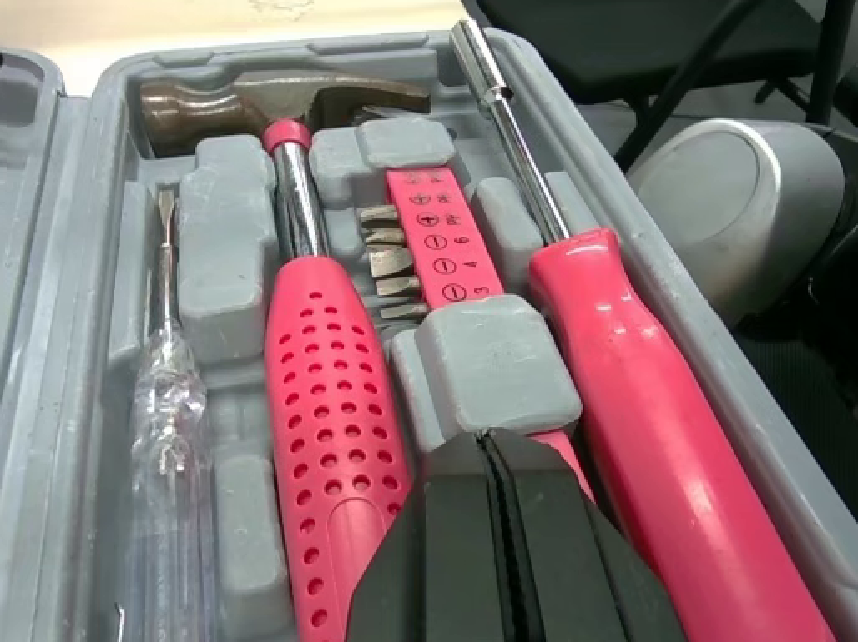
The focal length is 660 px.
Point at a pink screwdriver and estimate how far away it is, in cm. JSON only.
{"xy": [650, 446], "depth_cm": 10.2}
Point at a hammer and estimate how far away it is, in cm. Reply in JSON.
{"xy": [259, 110], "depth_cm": 16.8}
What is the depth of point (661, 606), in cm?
6.3
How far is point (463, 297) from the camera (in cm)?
12.5
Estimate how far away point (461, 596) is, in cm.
6.0
